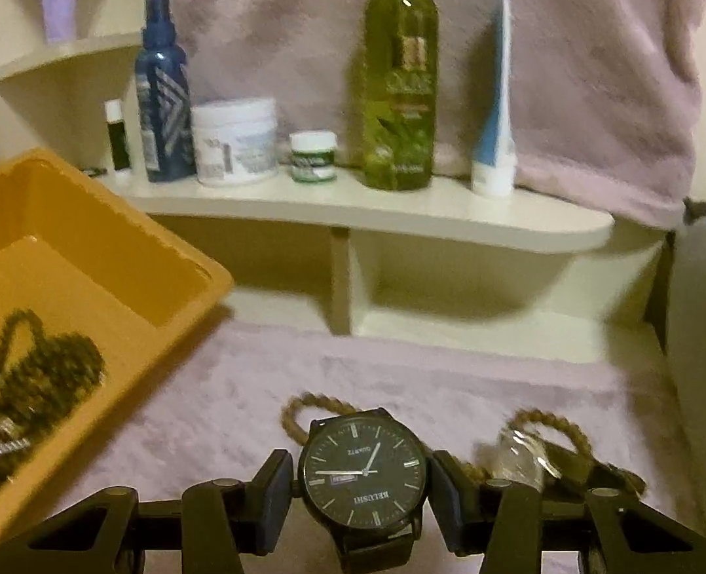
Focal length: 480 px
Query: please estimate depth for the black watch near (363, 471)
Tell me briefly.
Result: The estimated depth of the black watch near (363, 471) from the camera is 0.124m.
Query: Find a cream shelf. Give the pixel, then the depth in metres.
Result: (361, 211), 0.299m
